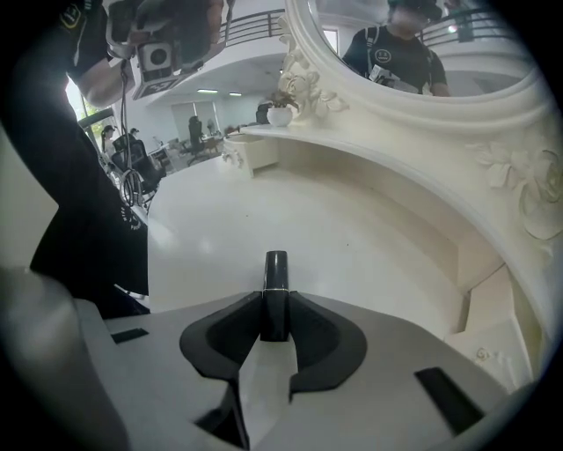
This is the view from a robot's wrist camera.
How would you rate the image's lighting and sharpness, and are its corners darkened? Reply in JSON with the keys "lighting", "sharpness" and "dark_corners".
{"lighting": "bright", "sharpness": "slightly soft", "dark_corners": true}

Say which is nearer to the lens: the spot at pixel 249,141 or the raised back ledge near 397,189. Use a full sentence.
From the camera's viewpoint, the closer of the spot at pixel 249,141 and the raised back ledge near 397,189 is the raised back ledge near 397,189.

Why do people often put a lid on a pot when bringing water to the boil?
The lid traps heat and steam, so the water boils faster.

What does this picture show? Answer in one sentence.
A gripper with black jaws holds a slim, shiny black tube over a white, ornately carved dressing table with a mirror.

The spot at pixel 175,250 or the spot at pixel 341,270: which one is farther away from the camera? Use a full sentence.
From the camera's viewpoint, the farther of the spot at pixel 175,250 and the spot at pixel 341,270 is the spot at pixel 175,250.

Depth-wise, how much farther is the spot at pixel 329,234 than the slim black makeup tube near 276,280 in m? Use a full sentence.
Relative to the camera, the spot at pixel 329,234 is deeper than the slim black makeup tube near 276,280 by 0.051 meters.

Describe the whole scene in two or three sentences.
A wide-angle view looks past a gripper holding a black tube onto a white vanity table with carved flowers and a mirror, which reflects a person in a dark top. Someone in dark clothing stands at the left near some hanging cables. Behind them is a bright indoor space with ceiling lights, a curved railing and other people in the distance.

